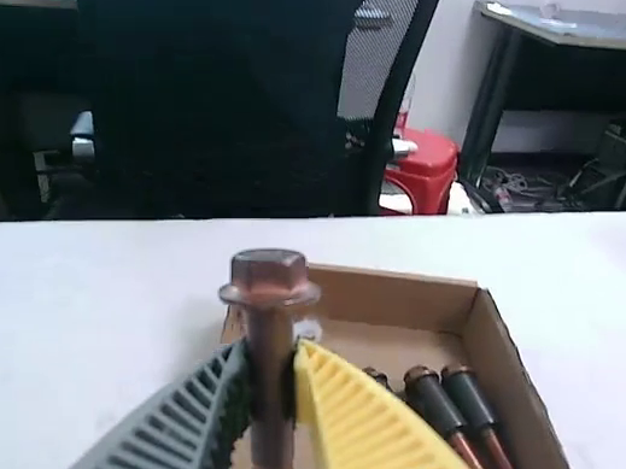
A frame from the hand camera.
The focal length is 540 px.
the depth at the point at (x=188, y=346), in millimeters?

310 millimeters, roughly.

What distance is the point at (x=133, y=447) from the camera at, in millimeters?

Maybe 88 millimeters.

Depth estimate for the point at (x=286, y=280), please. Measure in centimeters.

It's roughly 11 centimeters from the lens.

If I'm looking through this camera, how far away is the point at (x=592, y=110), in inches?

Around 70 inches.

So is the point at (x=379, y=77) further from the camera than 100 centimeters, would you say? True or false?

False

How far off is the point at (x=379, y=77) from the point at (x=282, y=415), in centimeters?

Best guess: 57 centimeters.

